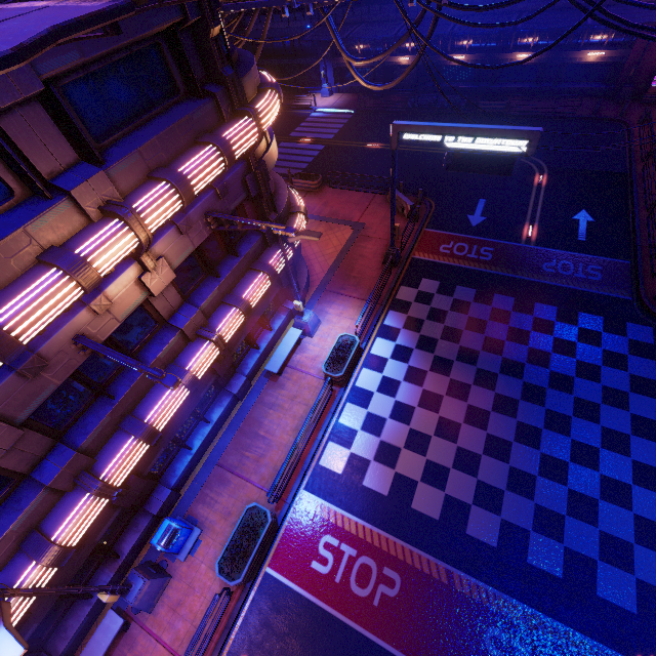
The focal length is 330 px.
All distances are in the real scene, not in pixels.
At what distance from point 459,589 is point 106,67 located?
16.7 metres

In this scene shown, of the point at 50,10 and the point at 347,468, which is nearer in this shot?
the point at 50,10

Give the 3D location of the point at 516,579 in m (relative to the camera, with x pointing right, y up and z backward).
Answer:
(5.72, -7.65, -9.97)

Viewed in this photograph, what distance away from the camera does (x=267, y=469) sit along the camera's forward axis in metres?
12.7

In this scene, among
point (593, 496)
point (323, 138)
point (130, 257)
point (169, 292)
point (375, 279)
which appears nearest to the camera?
point (130, 257)

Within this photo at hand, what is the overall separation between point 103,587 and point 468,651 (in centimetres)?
1037

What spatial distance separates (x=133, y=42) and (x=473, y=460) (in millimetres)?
15731

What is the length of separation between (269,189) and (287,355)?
700 cm

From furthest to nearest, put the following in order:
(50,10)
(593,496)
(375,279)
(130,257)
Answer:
(375,279), (593,496), (130,257), (50,10)

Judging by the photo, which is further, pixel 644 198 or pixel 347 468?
pixel 644 198

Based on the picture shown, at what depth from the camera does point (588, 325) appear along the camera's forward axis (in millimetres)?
14789

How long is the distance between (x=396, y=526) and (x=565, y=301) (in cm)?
1291

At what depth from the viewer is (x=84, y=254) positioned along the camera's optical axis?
21.9 feet

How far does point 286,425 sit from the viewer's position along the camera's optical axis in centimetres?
1371

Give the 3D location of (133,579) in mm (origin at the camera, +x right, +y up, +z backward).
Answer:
(-6084, -7882, -10273)

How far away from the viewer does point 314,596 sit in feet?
34.1

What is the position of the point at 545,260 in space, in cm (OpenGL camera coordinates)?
(1158, 357, -1744)

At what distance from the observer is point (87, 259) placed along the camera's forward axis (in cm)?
667

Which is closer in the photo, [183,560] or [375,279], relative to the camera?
[183,560]

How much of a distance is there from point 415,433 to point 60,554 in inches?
440

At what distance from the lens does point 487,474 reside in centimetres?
1178

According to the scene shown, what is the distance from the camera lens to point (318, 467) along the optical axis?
41.7 feet

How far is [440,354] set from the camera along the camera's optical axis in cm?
1496
